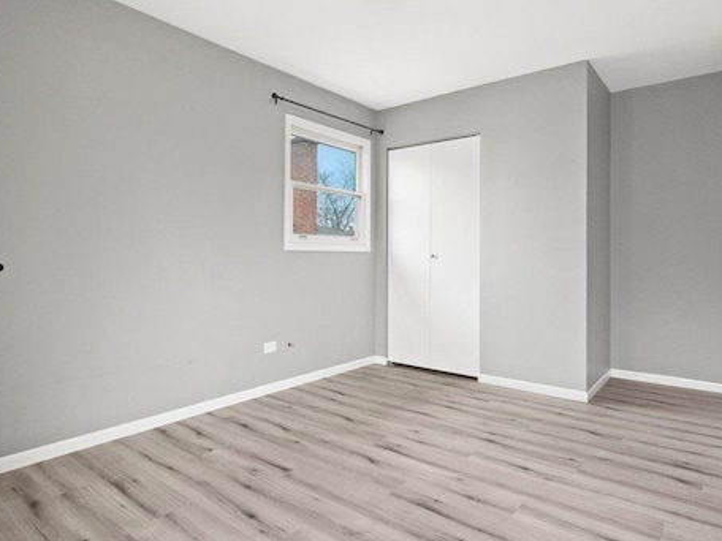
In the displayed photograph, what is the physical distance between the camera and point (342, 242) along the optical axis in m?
4.56

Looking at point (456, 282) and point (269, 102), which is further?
point (456, 282)

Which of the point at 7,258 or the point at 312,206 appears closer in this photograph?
the point at 7,258

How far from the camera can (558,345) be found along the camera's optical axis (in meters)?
3.92

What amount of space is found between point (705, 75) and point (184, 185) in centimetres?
437

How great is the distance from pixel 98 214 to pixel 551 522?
279 cm

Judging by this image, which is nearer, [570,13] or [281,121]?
[570,13]

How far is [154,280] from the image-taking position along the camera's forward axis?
288 cm

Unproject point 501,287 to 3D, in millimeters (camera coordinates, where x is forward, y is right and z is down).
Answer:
(4198, 1214, 147)

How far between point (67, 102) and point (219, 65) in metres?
1.17

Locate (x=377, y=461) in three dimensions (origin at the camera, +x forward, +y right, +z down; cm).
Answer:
(254, 8, 105)

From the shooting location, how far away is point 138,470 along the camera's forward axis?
230cm

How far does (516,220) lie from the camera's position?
4.13 meters

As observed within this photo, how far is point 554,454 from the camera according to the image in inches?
107

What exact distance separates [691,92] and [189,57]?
415 centimetres

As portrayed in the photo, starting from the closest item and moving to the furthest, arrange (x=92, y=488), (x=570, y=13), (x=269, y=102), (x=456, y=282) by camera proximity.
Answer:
(x=92, y=488) → (x=570, y=13) → (x=269, y=102) → (x=456, y=282)

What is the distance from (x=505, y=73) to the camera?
4.02 meters

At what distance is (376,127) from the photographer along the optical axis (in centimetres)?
497

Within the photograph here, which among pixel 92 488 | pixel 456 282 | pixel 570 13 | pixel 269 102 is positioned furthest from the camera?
pixel 456 282

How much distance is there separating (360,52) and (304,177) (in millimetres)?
1144

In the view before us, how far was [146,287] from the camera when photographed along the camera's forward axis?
2.84 m

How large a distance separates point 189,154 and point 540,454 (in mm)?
2901

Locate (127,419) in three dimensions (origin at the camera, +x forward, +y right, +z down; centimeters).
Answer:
(275, -147, 94)
